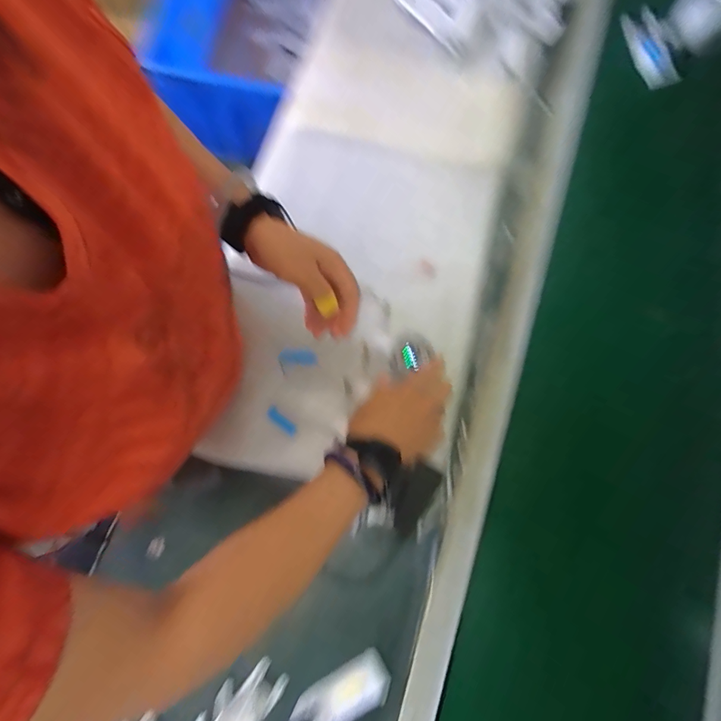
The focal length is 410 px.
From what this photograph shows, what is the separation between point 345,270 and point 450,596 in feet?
1.343

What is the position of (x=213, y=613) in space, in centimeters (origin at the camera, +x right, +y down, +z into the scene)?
(-10.1, 17.4, 28.1)

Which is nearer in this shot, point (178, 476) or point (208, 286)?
point (208, 286)

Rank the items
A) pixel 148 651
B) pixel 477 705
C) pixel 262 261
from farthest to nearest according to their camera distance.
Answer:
pixel 477 705
pixel 262 261
pixel 148 651

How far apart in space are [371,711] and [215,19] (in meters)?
1.419

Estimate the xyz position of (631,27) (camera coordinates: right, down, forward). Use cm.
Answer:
(44.2, -54.4, 66.4)

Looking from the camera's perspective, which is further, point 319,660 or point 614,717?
point 614,717

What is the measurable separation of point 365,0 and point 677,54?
53.0 centimetres

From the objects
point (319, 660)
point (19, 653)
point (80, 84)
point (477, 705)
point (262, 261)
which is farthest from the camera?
point (477, 705)

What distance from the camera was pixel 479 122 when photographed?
63.5 cm

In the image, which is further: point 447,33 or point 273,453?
point 447,33

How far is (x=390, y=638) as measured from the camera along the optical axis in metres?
0.496

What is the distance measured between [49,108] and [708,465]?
89.2cm

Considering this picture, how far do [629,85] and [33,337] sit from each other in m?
0.906

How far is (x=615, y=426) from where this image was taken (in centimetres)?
72.4

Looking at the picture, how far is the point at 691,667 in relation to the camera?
26.07 inches

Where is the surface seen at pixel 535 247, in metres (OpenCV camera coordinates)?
(0.261, -0.169, 0.610)

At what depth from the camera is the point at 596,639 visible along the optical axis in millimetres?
729

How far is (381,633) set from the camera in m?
0.501

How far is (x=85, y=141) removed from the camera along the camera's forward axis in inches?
8.35

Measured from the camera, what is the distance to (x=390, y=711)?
0.465 meters

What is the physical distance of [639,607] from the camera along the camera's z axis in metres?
0.717

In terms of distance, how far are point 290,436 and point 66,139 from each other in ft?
1.310
